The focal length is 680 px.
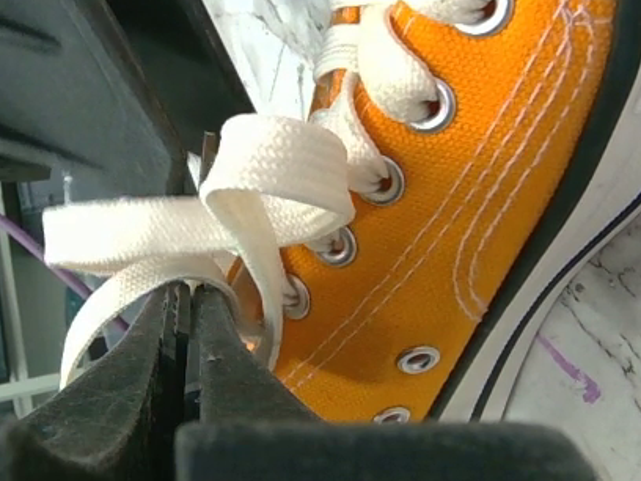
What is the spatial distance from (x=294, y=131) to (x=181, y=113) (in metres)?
0.059

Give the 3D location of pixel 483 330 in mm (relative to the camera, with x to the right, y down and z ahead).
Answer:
(31, 18, 141)

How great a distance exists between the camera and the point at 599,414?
0.519 ft

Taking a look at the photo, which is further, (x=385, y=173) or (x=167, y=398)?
(x=385, y=173)

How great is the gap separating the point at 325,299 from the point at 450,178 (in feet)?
0.116

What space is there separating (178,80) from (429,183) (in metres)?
0.066

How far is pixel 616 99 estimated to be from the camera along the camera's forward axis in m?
0.104

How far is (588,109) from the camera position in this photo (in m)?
0.106

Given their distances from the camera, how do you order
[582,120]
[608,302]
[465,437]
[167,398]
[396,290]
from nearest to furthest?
[465,437] → [167,398] → [582,120] → [396,290] → [608,302]

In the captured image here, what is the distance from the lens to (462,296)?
0.426 feet

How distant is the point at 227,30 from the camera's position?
31.3 cm

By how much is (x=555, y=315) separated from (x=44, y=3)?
0.128 meters

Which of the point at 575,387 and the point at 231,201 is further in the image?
the point at 575,387

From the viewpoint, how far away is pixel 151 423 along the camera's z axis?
0.076 m

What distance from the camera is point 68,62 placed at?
4.85 inches

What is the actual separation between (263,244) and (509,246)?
0.043 metres

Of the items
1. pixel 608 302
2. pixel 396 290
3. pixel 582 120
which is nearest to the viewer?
pixel 582 120

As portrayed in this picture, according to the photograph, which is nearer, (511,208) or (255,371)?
(255,371)

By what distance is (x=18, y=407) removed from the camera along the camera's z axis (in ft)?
6.654

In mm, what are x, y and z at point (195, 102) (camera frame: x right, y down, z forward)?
(-28, -31, 151)

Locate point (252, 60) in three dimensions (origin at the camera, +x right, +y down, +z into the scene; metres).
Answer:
(-0.030, -0.078, 0.290)

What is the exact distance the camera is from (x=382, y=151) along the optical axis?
119mm

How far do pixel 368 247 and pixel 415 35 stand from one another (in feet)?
0.127
